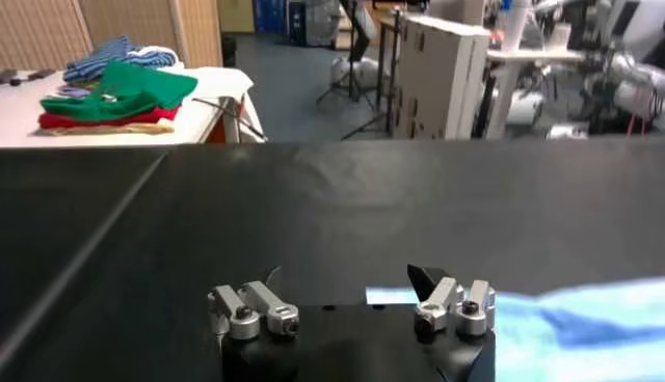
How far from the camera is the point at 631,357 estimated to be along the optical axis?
0.791ft

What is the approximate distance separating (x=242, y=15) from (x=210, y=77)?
682.3 centimetres

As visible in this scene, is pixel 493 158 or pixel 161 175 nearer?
pixel 161 175

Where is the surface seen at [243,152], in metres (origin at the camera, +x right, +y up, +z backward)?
(-0.147, 0.066, -0.561)

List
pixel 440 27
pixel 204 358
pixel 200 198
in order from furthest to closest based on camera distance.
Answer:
pixel 440 27, pixel 200 198, pixel 204 358

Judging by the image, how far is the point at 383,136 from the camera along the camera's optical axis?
2589 millimetres

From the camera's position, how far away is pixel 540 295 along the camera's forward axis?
1.045 ft

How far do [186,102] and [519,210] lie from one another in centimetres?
69.6

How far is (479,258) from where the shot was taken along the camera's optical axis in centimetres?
35.9

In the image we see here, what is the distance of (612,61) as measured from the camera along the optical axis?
1.445 metres

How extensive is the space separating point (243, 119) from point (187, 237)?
2.703 feet

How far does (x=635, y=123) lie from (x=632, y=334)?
2102 millimetres

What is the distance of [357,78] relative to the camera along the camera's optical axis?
11.686 ft

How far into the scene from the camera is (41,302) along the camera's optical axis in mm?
305

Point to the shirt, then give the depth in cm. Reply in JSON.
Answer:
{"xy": [582, 322], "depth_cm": 26.3}

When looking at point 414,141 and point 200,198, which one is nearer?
point 200,198

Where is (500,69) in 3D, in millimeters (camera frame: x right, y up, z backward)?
(662, 486, -1341)

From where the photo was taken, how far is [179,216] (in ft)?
1.360
